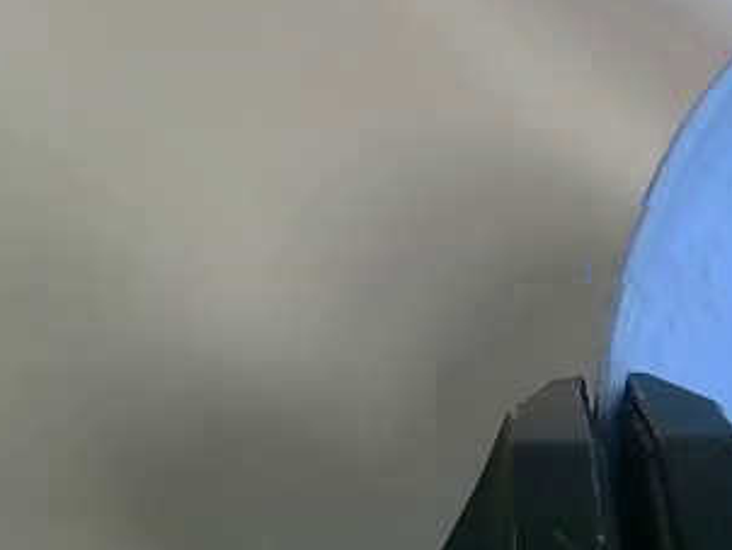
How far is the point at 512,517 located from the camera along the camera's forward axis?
7.1cm

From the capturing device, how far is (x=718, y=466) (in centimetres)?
7.3

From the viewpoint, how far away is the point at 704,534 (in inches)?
2.65

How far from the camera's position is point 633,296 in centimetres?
10.9

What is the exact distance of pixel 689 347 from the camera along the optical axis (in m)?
0.12

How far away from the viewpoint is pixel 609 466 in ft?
0.28

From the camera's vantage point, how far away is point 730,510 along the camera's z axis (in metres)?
0.07
